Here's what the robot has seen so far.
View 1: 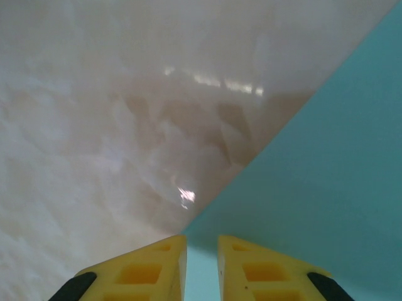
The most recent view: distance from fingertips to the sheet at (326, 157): 5.4 cm.
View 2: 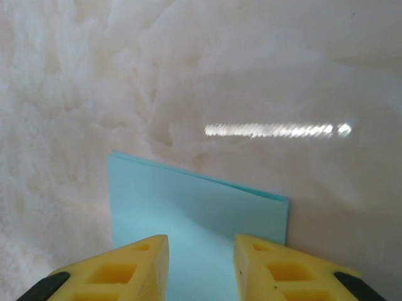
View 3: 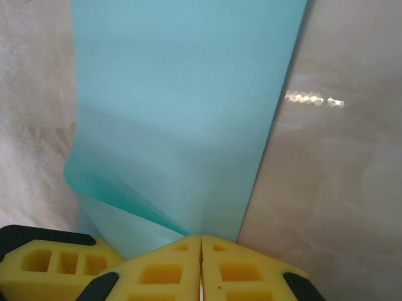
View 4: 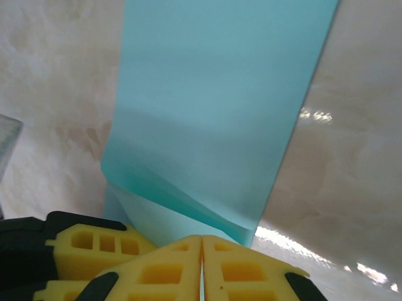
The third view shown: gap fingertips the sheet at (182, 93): 5.7 cm.
